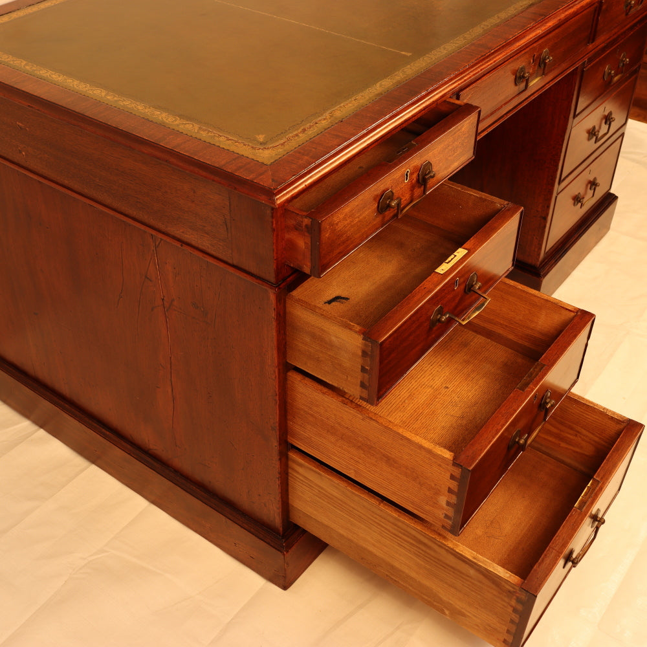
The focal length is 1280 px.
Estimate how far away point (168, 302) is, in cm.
202.0
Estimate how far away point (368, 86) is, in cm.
196.3
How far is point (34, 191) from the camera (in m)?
2.084
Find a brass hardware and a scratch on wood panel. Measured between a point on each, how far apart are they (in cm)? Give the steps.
Brass hardware: pixel (472, 312), depth: about 201.2 cm
Scratch on wood panel: pixel (168, 333), depth: about 206.3 cm
Gap in the image plane: about 48.4 cm
Depth gap = 206.3 - 201.2 = 5.1 cm
Distance = sqrt(gap in the image plane^2 + depth gap^2) = sqrt(48.4^2 + 5.1^2) = 48.7 cm
